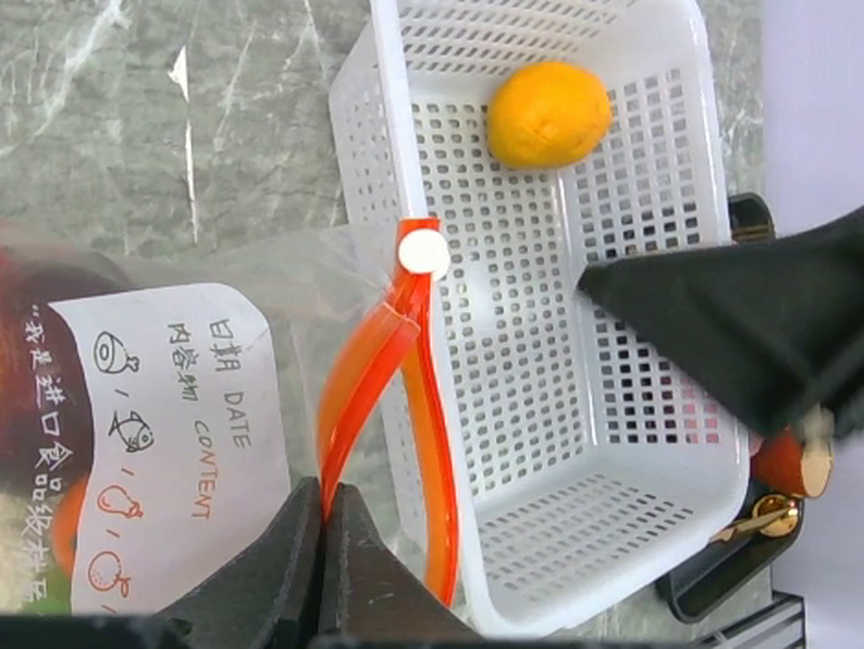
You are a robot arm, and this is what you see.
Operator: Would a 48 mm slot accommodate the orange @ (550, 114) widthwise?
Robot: No
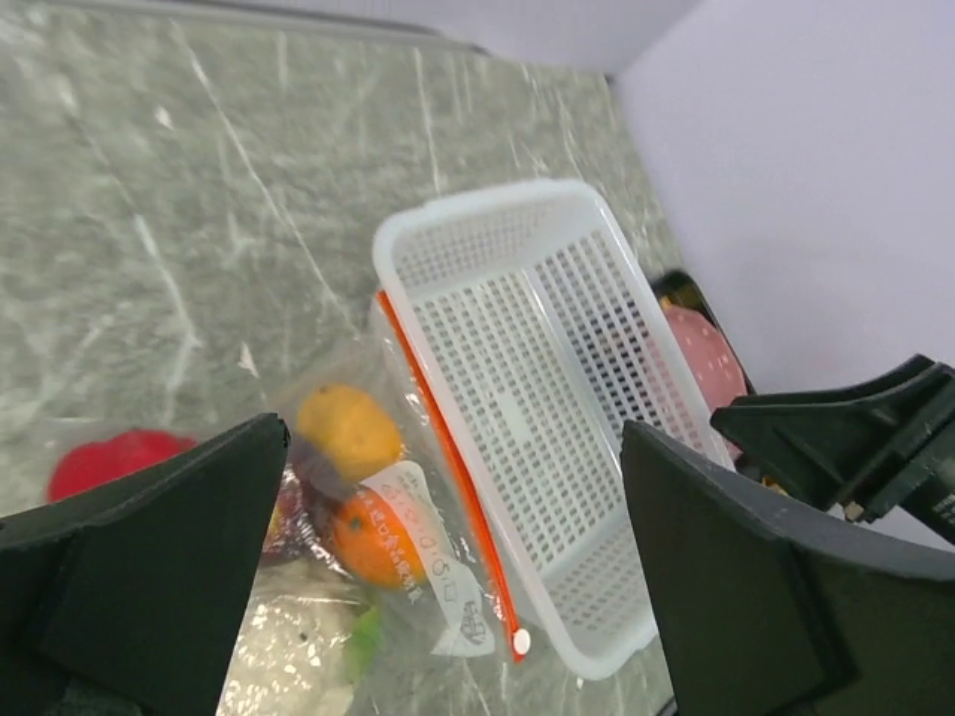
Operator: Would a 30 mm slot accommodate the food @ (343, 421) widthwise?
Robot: No
